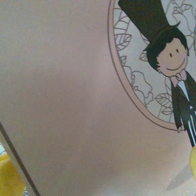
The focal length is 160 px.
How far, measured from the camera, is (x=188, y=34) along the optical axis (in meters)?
0.096

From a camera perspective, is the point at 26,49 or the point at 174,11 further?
the point at 174,11

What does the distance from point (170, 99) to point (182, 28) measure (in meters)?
0.044

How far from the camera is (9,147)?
0.228 ft

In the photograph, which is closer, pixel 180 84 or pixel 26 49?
pixel 26 49

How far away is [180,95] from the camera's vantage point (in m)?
0.099

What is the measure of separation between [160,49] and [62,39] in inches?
2.18

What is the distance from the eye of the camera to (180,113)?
0.100 metres

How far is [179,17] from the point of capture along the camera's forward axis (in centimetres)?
9.3

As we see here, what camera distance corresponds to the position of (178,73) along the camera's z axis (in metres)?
0.096

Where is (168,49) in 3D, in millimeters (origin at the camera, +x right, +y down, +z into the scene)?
(42, -29, 92)

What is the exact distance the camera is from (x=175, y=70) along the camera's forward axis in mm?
95

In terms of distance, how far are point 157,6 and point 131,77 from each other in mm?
43

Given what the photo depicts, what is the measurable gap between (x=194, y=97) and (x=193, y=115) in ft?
0.041

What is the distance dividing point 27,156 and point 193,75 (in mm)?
107

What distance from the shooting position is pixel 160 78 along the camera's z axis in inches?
3.63

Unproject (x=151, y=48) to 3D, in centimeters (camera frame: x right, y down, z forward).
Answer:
(3.0, -2.8, 8.8)

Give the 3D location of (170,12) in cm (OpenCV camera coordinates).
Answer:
(4.3, -5.1, 9.1)

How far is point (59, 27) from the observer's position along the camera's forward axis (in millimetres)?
72

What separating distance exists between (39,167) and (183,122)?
0.090 m
